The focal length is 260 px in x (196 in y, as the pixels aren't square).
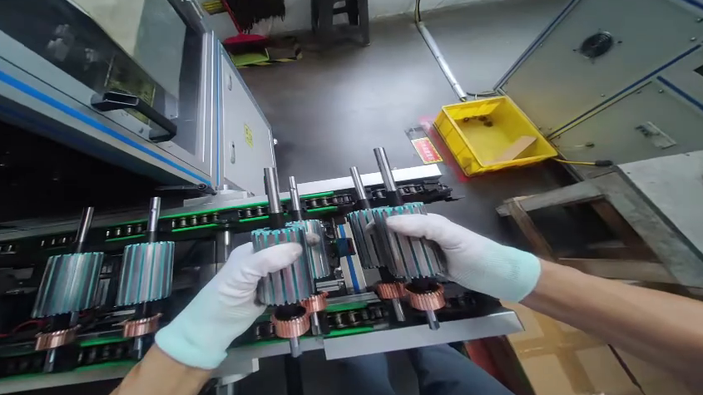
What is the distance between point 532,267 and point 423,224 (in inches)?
3.98

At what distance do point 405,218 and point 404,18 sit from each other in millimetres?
2278

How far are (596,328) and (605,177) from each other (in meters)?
0.790

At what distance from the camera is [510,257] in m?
0.249

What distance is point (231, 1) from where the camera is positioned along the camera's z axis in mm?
1240

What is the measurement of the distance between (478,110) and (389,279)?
1465 millimetres

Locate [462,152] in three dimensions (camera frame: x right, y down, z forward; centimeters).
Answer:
(55.2, -31.3, 135.1)

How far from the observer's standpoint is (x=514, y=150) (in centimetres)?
134.2

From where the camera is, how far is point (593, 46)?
0.902 metres

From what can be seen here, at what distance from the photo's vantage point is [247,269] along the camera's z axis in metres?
0.222

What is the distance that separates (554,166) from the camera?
1.525m

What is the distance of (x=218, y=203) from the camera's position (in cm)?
41.1

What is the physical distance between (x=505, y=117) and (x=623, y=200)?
79.6cm

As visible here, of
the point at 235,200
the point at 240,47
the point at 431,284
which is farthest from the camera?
the point at 240,47

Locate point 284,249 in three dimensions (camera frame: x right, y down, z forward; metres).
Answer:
(-0.058, 0.056, 0.227)

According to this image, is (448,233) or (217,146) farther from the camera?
(217,146)

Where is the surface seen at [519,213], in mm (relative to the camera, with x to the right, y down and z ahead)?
(685, 73, 1189)

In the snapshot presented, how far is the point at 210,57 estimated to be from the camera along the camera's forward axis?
595 millimetres

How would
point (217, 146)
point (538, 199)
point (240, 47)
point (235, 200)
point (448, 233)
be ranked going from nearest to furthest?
point (448, 233) < point (235, 200) < point (217, 146) < point (538, 199) < point (240, 47)

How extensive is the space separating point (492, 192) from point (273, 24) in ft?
6.525

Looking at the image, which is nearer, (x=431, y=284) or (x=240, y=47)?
(x=431, y=284)

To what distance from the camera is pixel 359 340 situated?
13.65 inches
